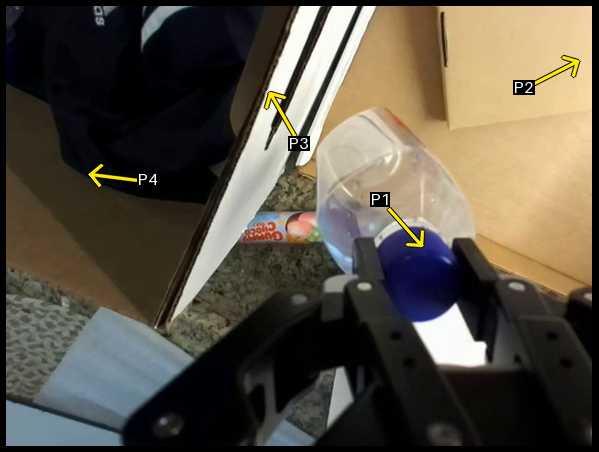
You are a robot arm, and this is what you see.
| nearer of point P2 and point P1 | point P1 |
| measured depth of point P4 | 353 mm |
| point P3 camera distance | 209 mm |
